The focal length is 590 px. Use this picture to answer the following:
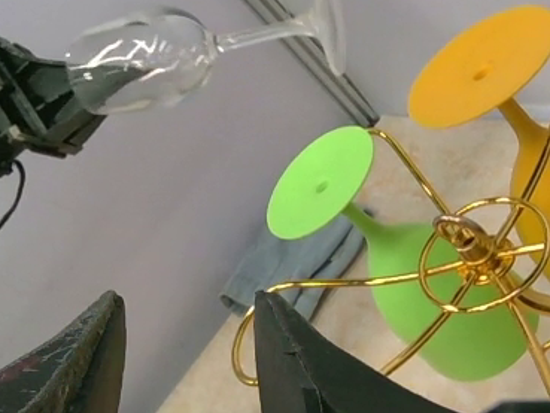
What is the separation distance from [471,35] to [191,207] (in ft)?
2.308

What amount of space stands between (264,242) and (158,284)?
0.194 metres

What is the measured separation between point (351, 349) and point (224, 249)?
0.353 meters

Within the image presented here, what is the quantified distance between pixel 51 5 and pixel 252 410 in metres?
0.633

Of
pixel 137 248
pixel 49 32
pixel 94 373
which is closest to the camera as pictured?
pixel 94 373

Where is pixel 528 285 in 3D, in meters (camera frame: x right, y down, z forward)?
(0.094, 0.030, 0.228)

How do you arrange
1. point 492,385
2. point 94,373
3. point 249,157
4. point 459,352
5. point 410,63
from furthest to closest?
point 249,157
point 410,63
point 492,385
point 459,352
point 94,373

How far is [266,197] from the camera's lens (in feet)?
3.374

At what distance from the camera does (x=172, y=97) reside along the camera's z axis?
0.399 m

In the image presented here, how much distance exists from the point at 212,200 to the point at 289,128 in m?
0.185

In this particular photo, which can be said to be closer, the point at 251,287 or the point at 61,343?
the point at 61,343

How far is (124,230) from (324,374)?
0.870 m

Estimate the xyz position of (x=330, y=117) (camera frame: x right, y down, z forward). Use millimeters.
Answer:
(95, -158, 1057)

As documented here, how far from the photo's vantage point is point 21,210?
84.4 centimetres

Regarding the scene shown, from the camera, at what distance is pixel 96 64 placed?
0.378 meters

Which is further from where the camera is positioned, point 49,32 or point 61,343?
point 49,32

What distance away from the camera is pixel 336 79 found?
3.368ft

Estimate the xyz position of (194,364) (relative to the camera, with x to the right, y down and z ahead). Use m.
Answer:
(-0.130, 0.256, 0.932)

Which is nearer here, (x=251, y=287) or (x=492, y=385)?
(x=492, y=385)

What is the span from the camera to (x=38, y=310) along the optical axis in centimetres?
88.1

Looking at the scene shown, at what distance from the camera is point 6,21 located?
0.788m

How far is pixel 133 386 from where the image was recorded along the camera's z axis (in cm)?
98.0

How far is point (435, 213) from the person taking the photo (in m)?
0.776
